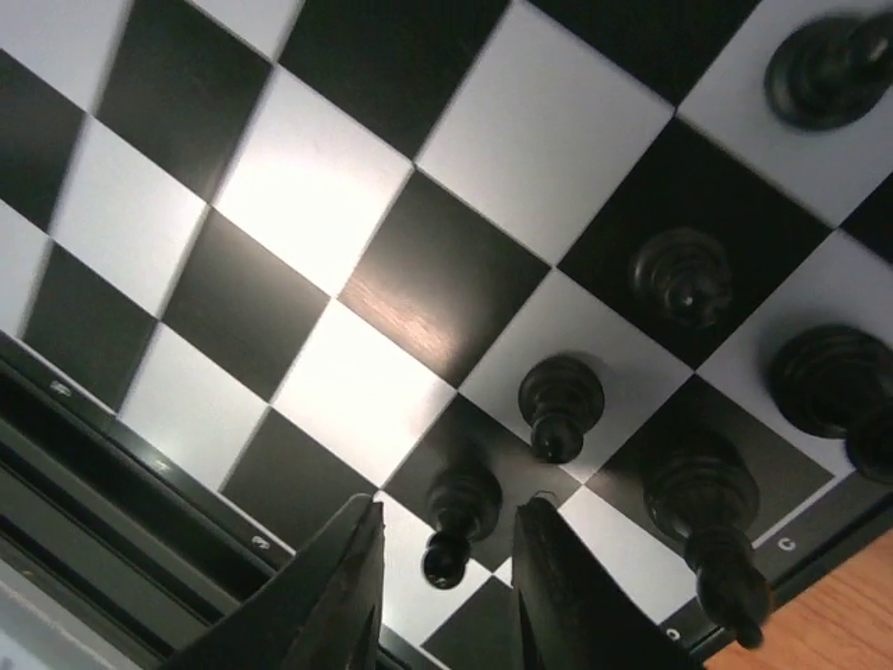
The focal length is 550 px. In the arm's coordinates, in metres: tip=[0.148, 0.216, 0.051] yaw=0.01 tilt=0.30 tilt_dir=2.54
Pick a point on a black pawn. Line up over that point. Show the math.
Black pawn: pixel (560, 394)
Spot straight below the gripper: (475, 475)
Error right in the image: about 0.016 m
Error up in the image: about 0.023 m
Image right, in the arm's axes = (cos(yaw), sin(yaw)) = (cos(0.01), sin(0.01)) = (1.000, 0.010)
Image up, in the arm's axes = (-sin(yaw), cos(yaw)) = (-0.010, 1.000)
Move = error right * image right + error up * image up = 0.016 * (1.000, 0.010) + 0.023 * (-0.010, 1.000) = (0.016, 0.023) m
Goal = tip + move = (0.148, 0.216) + (0.016, 0.023) = (0.164, 0.239) m
Distance to move = sqrt(0.016^2 + 0.023^2) = 0.028 m
Lined up before the move (within 0.02 m)? 0.028 >= 0.02, so no
